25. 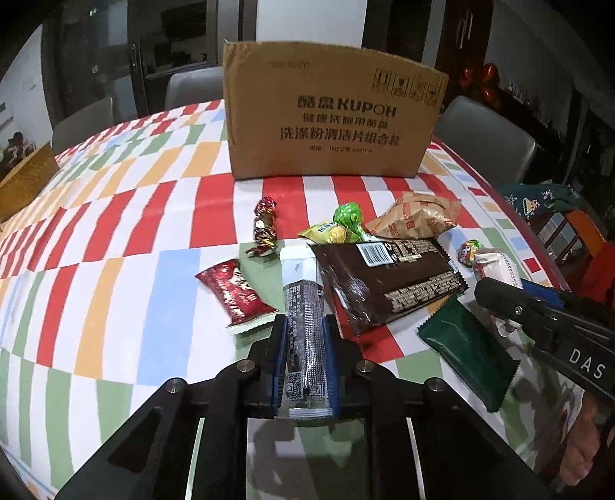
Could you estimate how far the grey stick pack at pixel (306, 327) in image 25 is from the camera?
~11.1 cm
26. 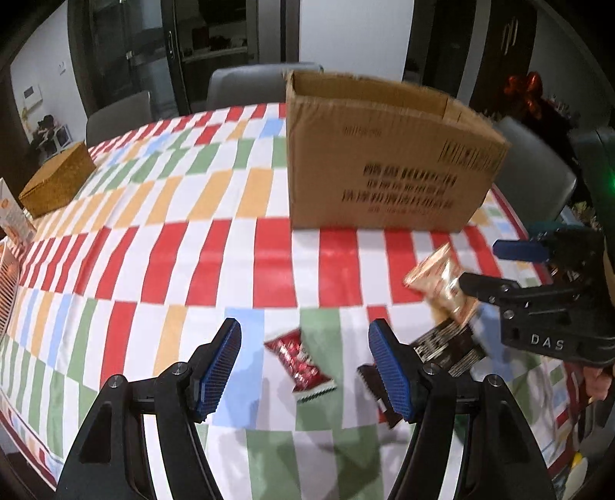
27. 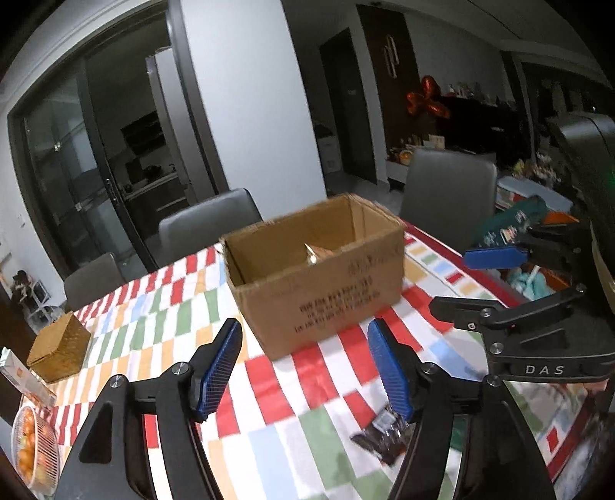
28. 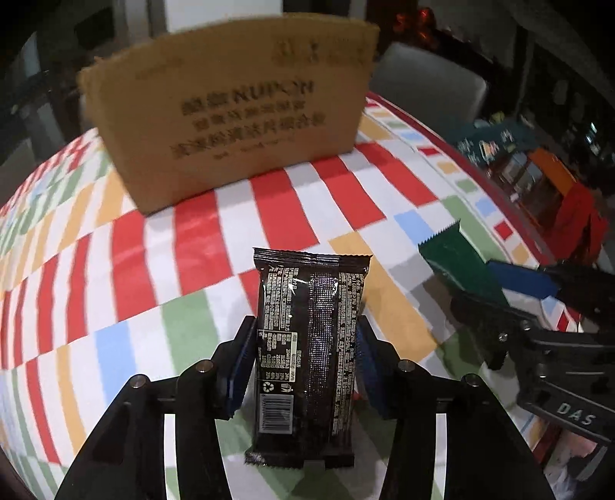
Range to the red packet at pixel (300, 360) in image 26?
~17.3 cm
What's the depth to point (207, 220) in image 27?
~76.9 cm
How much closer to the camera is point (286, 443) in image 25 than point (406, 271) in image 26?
14.2 cm
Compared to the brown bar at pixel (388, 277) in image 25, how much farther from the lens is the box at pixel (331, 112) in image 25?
~5.9 cm
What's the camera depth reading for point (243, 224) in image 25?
~20.3 cm
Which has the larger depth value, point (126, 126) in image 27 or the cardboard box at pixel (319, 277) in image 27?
point (126, 126) in image 27
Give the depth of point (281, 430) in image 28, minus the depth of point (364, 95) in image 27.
-209.4 cm
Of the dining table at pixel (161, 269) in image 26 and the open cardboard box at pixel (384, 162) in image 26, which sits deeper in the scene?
the dining table
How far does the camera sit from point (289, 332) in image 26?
~19.5 cm
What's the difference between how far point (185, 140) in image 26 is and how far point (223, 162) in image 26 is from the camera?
~6.4 cm
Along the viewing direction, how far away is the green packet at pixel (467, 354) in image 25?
~12.7 cm
